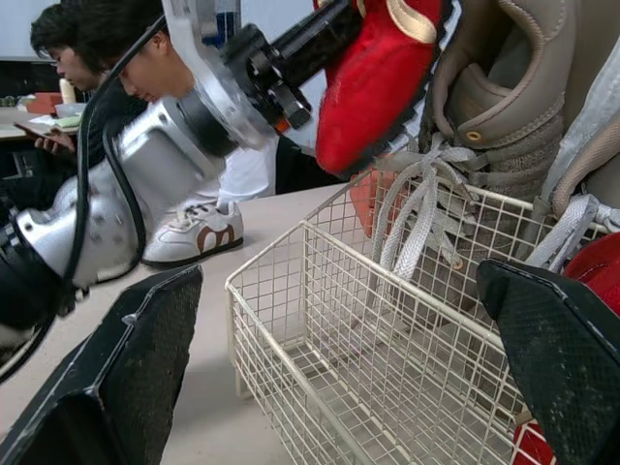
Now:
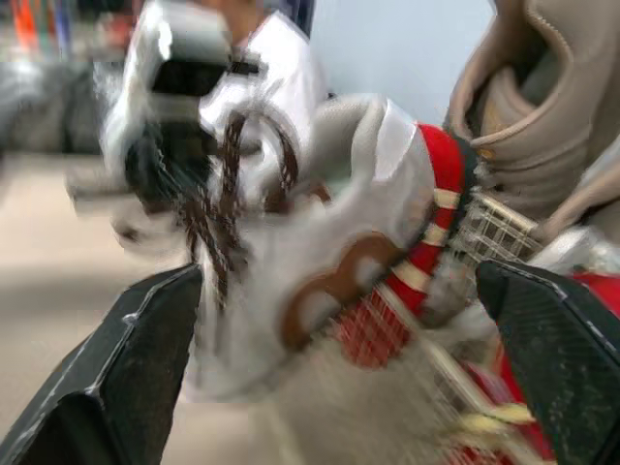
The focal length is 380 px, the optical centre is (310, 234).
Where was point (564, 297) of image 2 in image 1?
on the gripper
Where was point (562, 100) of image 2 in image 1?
[535, 75]
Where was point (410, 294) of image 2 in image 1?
moved
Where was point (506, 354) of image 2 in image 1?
on the gripper
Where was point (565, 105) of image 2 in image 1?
[539, 79]
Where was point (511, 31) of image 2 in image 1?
[471, 26]
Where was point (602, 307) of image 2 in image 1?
on the gripper
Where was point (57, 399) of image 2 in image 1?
on the gripper
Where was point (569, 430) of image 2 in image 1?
on the gripper
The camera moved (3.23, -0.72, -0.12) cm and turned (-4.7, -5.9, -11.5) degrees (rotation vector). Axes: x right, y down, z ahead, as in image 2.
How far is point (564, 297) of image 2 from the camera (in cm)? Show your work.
Match in image 1: it moves with the camera, so can't triangulate
Depth by eye: about 7.0 cm
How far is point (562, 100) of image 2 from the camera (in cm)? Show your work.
Match in image 1: (535, 75)
Lens distortion: small
Without the rotation = (535, 75) rotated by (4.7, 5.9, 11.5) degrees = (635, 82)
Disparity in x = 635 - 562 = 73 px
Pixels from centre = 635 - 310 = 325 px
Depth = (focal length * move right - pixels from centre * move ahead) / disparity = (380 * 3.23 - 325 * (-0.12)) / 73 = (1227.4 - (-39)) / 73 = 1266.4 / 73 = 17.3 cm
